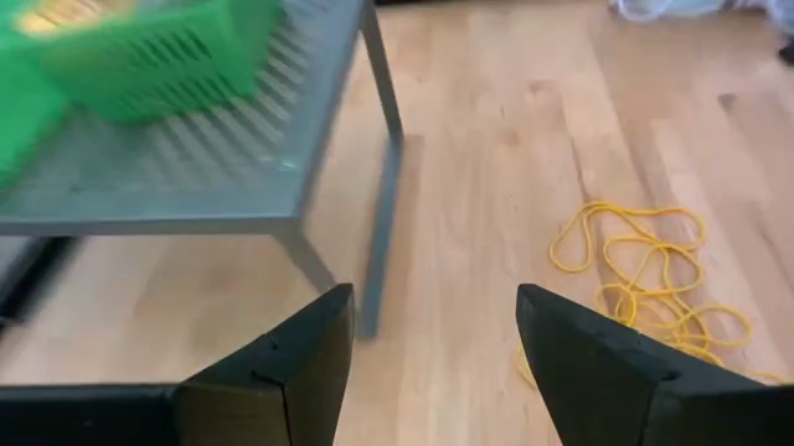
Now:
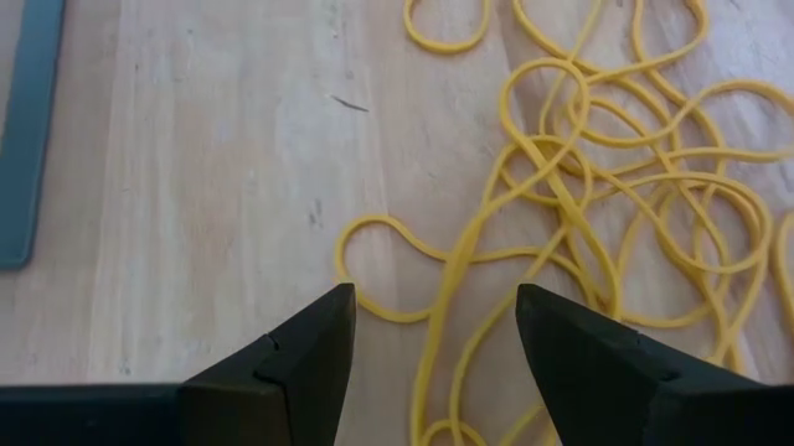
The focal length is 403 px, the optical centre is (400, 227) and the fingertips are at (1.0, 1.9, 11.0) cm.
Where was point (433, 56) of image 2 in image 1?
[563, 272]
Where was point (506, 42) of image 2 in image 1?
[600, 271]
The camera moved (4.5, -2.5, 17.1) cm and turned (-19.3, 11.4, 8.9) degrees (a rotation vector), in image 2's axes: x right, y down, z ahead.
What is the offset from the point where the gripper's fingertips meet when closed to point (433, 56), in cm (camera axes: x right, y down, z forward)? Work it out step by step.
Match in image 1: (563, 272)
Lens distortion: small
Corrected for the turn = (563, 272) rotated by (19.3, -11.4, -8.9) degrees = (473, 117)
Shift in y = 117 - 56 = 61 px
Pixels from centre = 117 - 227 = -110 px
Depth = (focal length * move down - pixels from centre * move ahead) / shift = (403 * (-2.5) - (-110) * 17.1) / 61 = (-1007.5 - (-1881)) / 61 = 873.5 / 61 = 14.3 cm
Right of the camera = (x - centre x) * depth / focal length = (433 - 400) * 14.3 / 403 = 1.2 cm
Down from the camera = (y - centre y) * depth / focal length = (56 - 227) * 14.3 / 403 = -6.1 cm
From the fingertips = (right, down, depth) - fingertips = (1.2, -6.1, 14.3) - (1.0, 1.9, 11.0) = (0.2, -8.0, 3.3) cm
Is that point where the fingertips would close? no
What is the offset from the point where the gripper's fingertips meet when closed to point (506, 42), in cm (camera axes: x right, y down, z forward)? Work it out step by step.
Match in image 1: (600, 271)
Lens distortion: small
Corrected for the turn = (600, 271) rotated by (19.3, -11.4, -8.9) degrees = (506, 111)
Shift in y = 111 - 42 = 69 px
Pixels from centre = 111 - 227 = -116 px
Depth = (focal length * move down - pixels from centre * move ahead) / shift = (403 * (-2.5) - (-116) * 17.1) / 69 = (-1007.5 - (-1983.6)) / 69 = 976.1 / 69 = 14.1 cm
Right of the camera = (x - centre x) * depth / focal length = (506 - 400) * 14.1 / 403 = 3.7 cm
Down from the camera = (y - centre y) * depth / focal length = (42 - 227) * 14.1 / 403 = -6.5 cm
From the fingertips = (right, down, depth) - fingertips = (3.7, -6.5, 14.1) - (1.0, 1.9, 11.0) = (2.7, -8.4, 3.1) cm
Is that point where the fingertips would close? no
